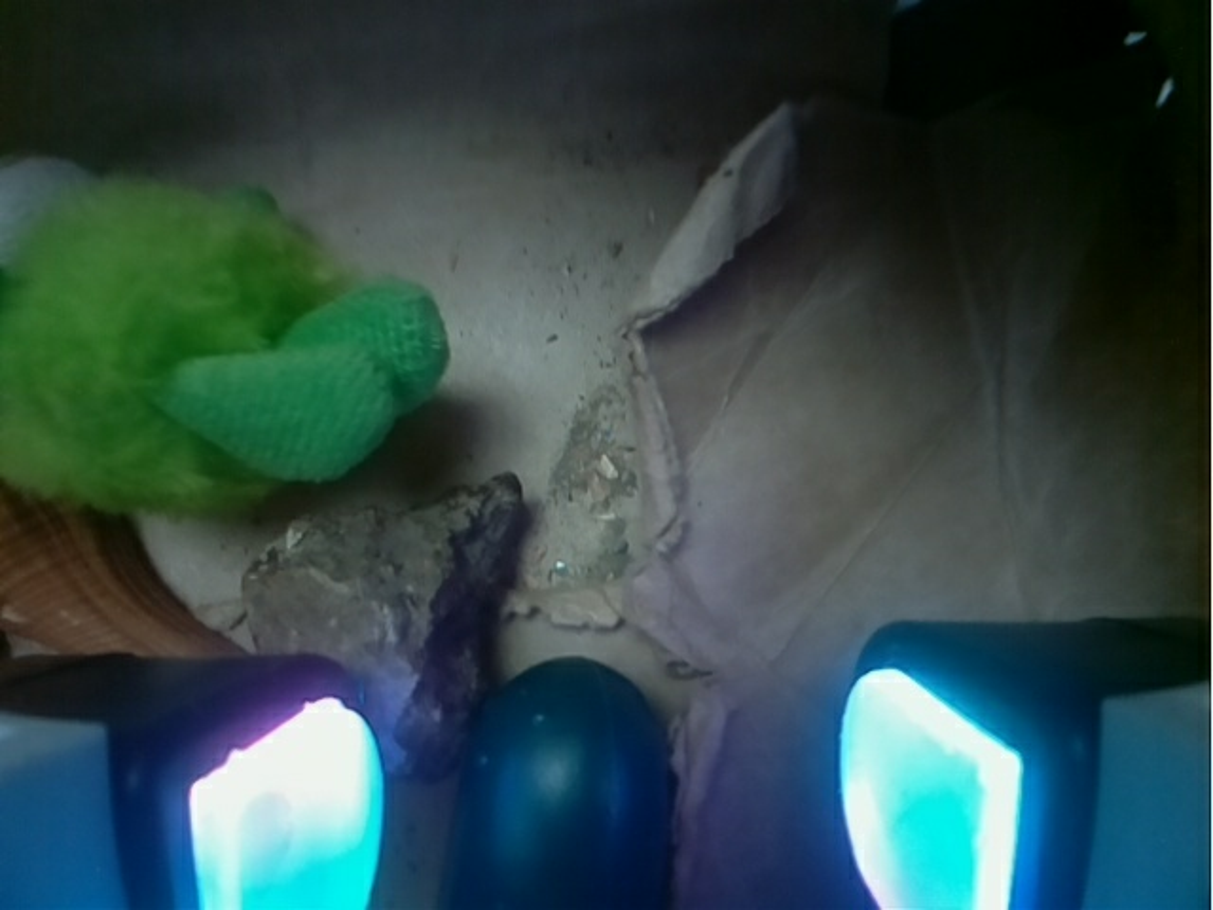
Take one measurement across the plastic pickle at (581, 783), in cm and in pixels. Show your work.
Physical size ≈ 2.4 cm
Opposite edges: (459, 783), (669, 783)
Size in the image = 669 − 459 = 210 px
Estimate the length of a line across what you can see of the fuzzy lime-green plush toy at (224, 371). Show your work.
Physical size ≈ 3.6 cm
Opposite edges: (224, 198), (224, 510)
Size in the image = 510 − 198 = 312 px
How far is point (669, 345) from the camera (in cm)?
8.0
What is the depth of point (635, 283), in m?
0.09
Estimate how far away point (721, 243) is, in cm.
7.0
